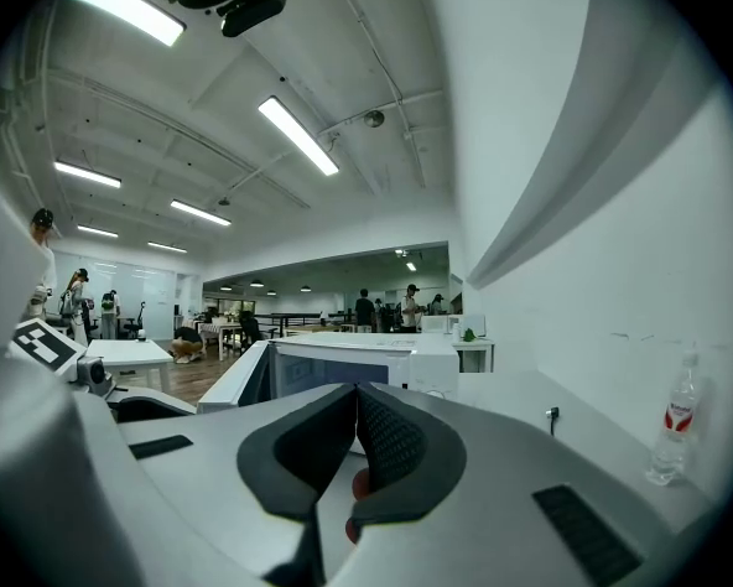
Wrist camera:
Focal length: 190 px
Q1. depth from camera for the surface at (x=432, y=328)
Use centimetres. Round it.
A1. 235 cm

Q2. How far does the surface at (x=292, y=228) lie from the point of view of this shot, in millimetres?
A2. 3849 mm

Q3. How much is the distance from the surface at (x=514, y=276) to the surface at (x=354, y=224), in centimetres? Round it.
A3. 274 cm

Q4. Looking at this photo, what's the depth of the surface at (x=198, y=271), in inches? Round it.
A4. 183 in

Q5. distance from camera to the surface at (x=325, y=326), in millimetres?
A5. 4221 mm

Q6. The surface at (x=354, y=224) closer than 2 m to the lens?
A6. no

